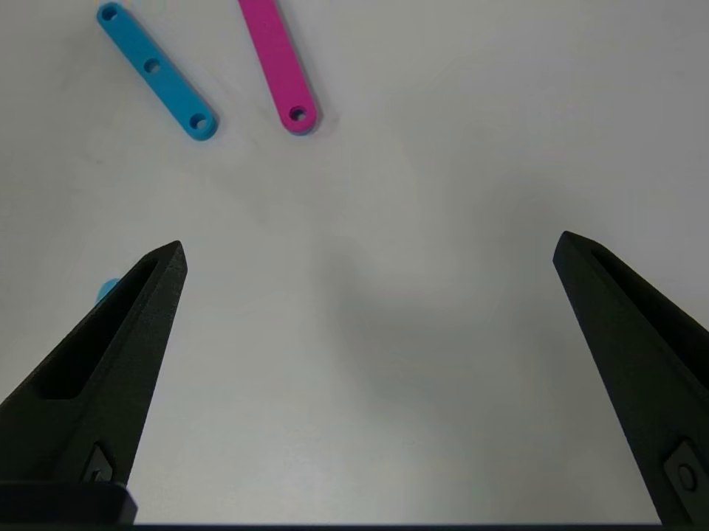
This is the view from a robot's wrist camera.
<question>depth from camera for the loose blue bar at column 157, row 69
Answer in a sentence.</question>
<answer>Looking through the camera, the loose blue bar at column 157, row 69 is about 28.0 centimeters away.</answer>
<question>Check whether the distance from the camera to the loose pink bar at column 280, row 67 is below 64 centimeters.</question>
<answer>yes</answer>
<question>How far from the camera would you say the spot at column 224, row 68 is? Answer in a sentence.</question>
<answer>The camera sees the spot at column 224, row 68 at a depth of 28.3 centimeters.</answer>
<question>does the spot at column 607, row 128 sit further than 11 centimeters away from the lens</question>
<answer>yes</answer>
<question>So how far away from us is the spot at column 404, row 373 in this picture? Answer in a sentence.</question>
<answer>Measured from the camera, the spot at column 404, row 373 is 23.2 centimeters away.</answer>
<question>Let me know the depth of the spot at column 362, row 268. Answer in a sentence.</question>
<answer>The spot at column 362, row 268 is at a depth of 24.6 centimeters.</answer>
<question>Please report the distance between the lens and the spot at column 484, row 147. Answer in a sentence.</question>
<answer>The camera sees the spot at column 484, row 147 at a depth of 25.7 centimeters.</answer>
